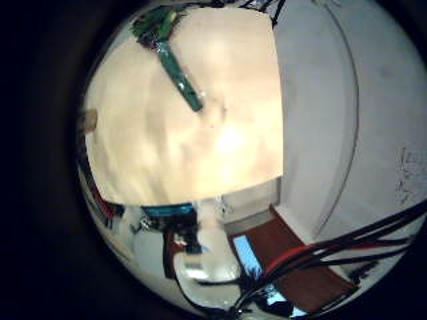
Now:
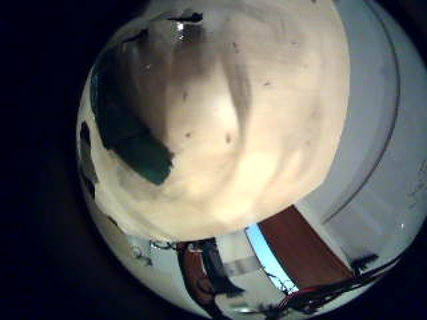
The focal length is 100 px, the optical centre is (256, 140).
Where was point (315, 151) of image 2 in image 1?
[255, 140]
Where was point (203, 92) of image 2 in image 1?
[206, 112]
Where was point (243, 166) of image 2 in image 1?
[216, 137]
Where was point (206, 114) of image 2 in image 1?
[206, 118]
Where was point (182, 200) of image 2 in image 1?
[190, 151]
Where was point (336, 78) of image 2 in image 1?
[262, 103]
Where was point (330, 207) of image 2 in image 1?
[317, 218]
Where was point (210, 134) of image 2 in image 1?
[207, 124]
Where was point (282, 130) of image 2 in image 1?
[231, 126]
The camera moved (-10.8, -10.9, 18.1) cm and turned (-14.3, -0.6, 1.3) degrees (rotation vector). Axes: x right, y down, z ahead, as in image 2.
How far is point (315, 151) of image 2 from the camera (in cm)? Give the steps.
Same point in image 1: (255, 140)
Lens distortion: too large to triangulate
Depth ≈ 16.4 cm
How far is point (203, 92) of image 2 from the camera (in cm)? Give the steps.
Same point in image 1: (206, 112)
Lens distortion: too large to triangulate
Depth ≈ 6.5 cm
